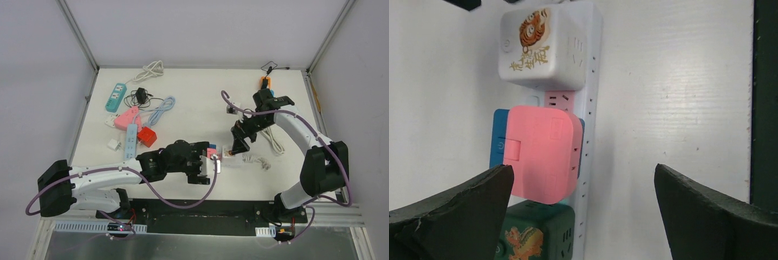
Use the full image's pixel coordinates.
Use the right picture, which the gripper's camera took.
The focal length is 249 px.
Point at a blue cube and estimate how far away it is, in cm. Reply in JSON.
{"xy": [499, 140], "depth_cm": 20.6}
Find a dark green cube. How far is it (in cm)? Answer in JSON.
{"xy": [536, 240], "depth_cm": 19.0}
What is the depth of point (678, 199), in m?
0.110
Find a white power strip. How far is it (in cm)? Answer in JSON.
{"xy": [591, 114], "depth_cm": 25.2}
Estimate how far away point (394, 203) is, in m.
0.416
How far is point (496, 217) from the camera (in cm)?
12.5
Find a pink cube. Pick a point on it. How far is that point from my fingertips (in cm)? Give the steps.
Where the fingertips would meet: at (582, 170), depth ≈ 14.9 cm
Pink cube: at (542, 154), depth ≈ 16.9 cm
Ahead = object depth − fingertip depth = 16.9 − 14.9 = 2.0 cm
Right of the fingertips ≈ -2.8 cm
Down from the fingertips ≈ -0.8 cm
Straight-line distance = √(ahead² + right² + down²) = √(2.0² + (-2.8)² + (-0.8)²) = 3.5 cm
